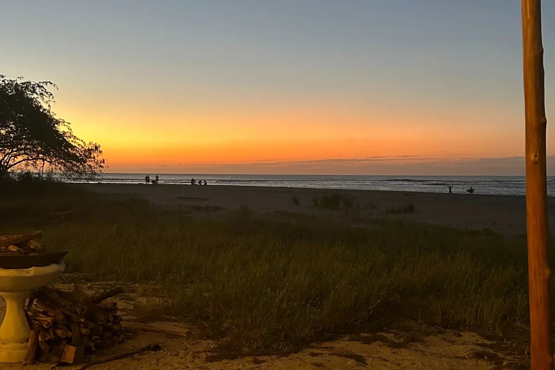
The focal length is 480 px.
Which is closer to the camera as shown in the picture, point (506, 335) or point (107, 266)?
point (506, 335)

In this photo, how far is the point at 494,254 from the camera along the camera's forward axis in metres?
9.38

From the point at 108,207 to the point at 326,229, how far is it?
36.2 feet

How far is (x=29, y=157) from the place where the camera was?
20.1 meters

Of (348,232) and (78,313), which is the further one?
(348,232)

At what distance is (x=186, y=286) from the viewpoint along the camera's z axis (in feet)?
23.7

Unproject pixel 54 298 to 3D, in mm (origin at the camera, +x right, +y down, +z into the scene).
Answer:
(-2090, 1061, 4508)

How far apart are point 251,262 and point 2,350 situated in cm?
392

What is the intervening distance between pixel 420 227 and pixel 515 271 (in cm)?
760

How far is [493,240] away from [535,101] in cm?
935

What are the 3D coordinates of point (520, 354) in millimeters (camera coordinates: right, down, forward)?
(2342, 1632, 4637)

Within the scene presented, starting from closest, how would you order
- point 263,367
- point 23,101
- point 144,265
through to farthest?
point 263,367 → point 144,265 → point 23,101

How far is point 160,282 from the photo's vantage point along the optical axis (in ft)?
24.6

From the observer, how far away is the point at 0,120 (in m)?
18.1

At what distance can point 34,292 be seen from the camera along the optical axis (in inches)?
179

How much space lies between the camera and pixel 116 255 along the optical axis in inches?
348

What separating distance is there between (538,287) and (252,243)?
6868mm

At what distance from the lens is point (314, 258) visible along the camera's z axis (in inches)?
320

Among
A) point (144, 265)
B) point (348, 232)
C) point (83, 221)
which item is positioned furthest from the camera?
point (83, 221)

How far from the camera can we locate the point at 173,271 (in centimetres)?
802

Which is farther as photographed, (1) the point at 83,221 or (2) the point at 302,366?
(1) the point at 83,221

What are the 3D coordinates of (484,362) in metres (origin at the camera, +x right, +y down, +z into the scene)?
(1.91, 1.64, 4.43)

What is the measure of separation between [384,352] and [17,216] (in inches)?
643
